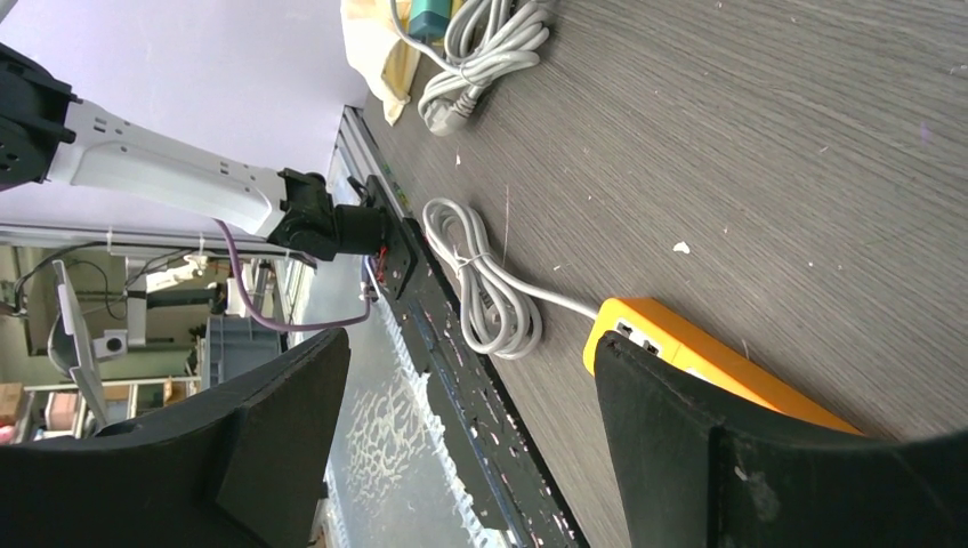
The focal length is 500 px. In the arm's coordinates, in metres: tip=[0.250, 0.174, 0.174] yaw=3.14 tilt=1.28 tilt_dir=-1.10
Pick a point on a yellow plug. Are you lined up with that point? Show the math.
Yellow plug: at (639, 319)
Going straight down, the gripper lands at: (752, 344)
Gap right in the image ≈ -0.044 m
Gap up in the image ≈ 0.014 m
Image right, in the arm's axes = (cos(yaw), sin(yaw)) = (cos(3.14), sin(3.14)) = (-1.000, 0.002)
Image up, in the arm's axes = (-sin(yaw), cos(yaw)) = (-0.002, -1.000)
Move = gap right × image right + gap up × image up = -0.044 × (-1.000, 0.002) + 0.014 × (-0.002, -1.000) = (0.044, -0.014) m
New position = tip + move = (0.250, 0.174) + (0.044, -0.014) = (0.294, 0.160) m
Distance to move = √(0.044² + (-0.014)²) = 0.046 m
Lined up (within 0.02 m)? 0.046 ≥ 0.02, so no
